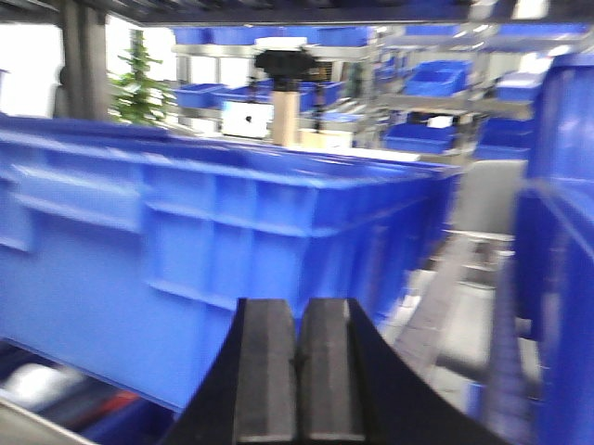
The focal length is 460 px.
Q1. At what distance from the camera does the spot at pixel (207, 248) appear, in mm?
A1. Roughly 260 mm.

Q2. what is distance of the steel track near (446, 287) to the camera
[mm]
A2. About 629 mm from the camera.

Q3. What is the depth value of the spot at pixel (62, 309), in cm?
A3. 32.4 cm or so.

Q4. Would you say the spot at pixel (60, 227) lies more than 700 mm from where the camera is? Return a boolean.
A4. False

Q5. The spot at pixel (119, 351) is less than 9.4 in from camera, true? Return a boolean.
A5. False

